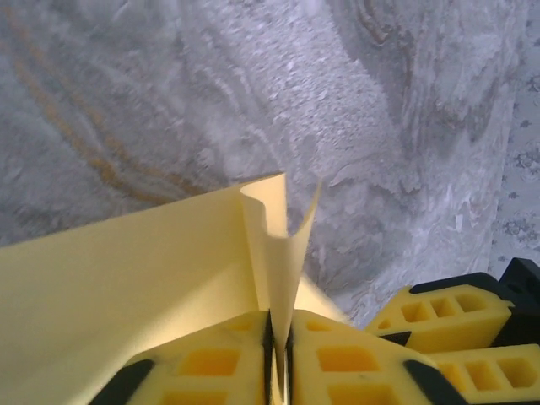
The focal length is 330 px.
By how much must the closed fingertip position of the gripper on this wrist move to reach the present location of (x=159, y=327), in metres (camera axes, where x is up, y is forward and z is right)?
(-0.001, 0.003, -0.035)

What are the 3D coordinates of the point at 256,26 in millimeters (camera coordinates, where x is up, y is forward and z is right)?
(56, 104, -5)

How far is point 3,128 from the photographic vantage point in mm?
63

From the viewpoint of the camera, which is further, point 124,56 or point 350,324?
point 350,324

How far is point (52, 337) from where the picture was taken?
0.245 feet

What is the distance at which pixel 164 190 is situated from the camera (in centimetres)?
9.0

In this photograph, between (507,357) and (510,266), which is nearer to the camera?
(507,357)

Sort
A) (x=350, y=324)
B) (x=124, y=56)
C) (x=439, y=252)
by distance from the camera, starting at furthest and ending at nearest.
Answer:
1. (x=439, y=252)
2. (x=350, y=324)
3. (x=124, y=56)

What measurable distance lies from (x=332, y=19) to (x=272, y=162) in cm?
6.4

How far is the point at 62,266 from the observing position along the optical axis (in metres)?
0.074

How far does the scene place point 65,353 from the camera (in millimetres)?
77

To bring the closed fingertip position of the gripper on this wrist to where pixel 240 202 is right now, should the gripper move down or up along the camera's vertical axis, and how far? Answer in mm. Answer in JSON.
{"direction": "up", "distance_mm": 35}

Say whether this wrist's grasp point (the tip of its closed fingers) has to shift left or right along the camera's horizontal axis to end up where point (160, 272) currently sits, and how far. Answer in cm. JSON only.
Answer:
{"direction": "left", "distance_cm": 3.3}

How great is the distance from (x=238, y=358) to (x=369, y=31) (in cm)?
15.0

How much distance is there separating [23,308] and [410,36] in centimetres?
21.1

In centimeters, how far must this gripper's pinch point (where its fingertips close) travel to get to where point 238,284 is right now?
2.8

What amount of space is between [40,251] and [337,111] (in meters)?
0.118

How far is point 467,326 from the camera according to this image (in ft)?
0.434

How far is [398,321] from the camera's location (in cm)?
13.8

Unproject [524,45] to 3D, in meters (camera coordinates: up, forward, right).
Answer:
(0.218, 0.455, 0.348)

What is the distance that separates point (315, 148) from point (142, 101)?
0.075m

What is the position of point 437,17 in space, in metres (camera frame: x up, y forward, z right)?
(0.119, 0.210, 0.105)

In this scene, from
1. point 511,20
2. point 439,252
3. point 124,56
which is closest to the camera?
point 124,56

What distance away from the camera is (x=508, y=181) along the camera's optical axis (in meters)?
0.538

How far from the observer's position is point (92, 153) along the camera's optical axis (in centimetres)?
7.5

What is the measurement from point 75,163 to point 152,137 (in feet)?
0.063
